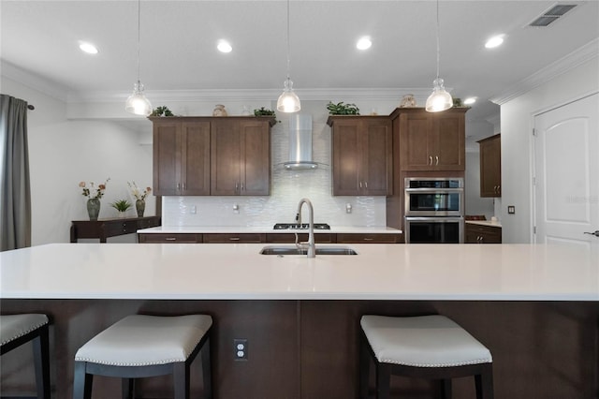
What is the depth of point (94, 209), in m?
4.473
